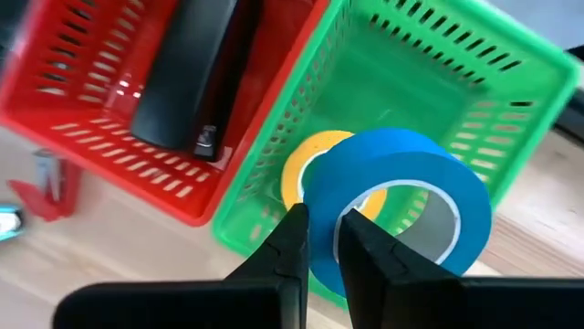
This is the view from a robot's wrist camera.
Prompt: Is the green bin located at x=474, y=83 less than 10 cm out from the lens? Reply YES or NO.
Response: NO

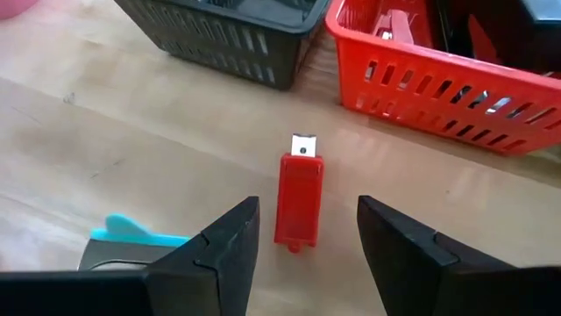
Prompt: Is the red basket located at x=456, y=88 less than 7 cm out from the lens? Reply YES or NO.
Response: NO

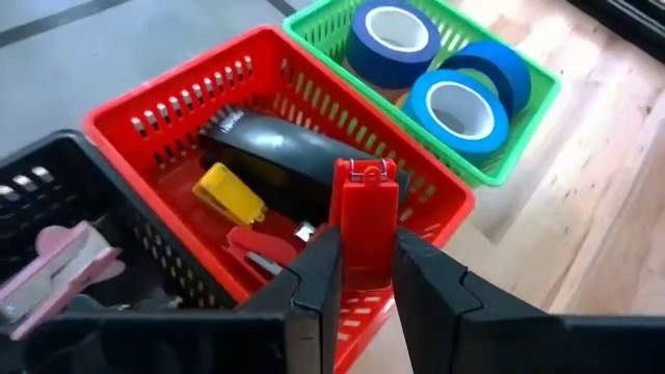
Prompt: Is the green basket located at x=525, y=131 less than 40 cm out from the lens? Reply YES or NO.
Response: YES

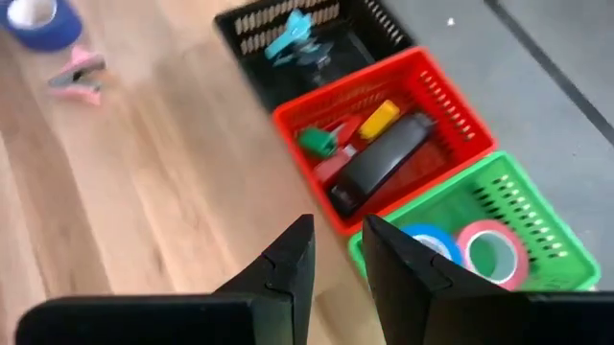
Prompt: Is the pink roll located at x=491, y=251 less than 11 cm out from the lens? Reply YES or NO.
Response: NO

